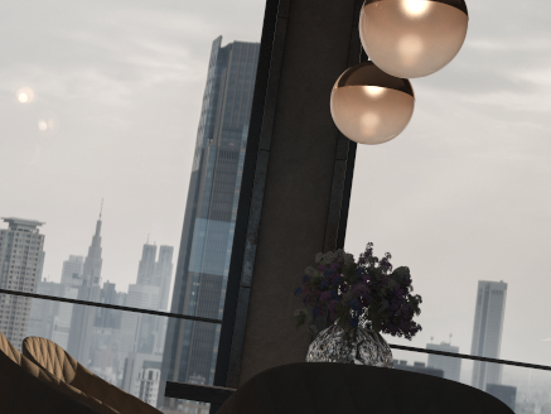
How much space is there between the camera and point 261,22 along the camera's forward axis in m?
5.27

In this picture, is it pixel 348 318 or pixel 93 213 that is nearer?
pixel 348 318

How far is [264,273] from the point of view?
4.82 metres

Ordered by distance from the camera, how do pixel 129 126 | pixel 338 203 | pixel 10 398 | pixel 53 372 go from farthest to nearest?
pixel 129 126 > pixel 338 203 > pixel 53 372 > pixel 10 398

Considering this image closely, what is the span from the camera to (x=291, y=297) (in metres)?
4.80

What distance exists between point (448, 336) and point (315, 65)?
4.42 ft

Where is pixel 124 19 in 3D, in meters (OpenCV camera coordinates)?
(-0.71, -0.88, 5.25)

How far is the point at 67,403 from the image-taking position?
7.06 feet

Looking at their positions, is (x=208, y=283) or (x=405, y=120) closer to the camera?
(x=405, y=120)

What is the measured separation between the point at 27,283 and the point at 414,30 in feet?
9.96

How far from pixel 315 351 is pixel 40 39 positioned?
9.80ft

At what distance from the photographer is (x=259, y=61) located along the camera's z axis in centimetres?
520

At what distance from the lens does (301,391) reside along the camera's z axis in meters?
1.63

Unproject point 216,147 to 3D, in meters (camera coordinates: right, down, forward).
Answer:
(-0.28, -0.28, 5.17)

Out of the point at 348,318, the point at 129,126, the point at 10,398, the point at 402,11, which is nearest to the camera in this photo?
the point at 10,398

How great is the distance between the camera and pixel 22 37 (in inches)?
205

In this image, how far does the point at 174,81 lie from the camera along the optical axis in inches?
205

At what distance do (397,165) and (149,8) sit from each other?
1372mm

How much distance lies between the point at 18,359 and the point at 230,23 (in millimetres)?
2970

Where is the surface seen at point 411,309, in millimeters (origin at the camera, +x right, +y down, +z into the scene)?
(326, 249, 2725)

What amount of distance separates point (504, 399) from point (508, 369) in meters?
0.14

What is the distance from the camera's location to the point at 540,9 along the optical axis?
533cm

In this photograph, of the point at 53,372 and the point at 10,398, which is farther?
the point at 53,372
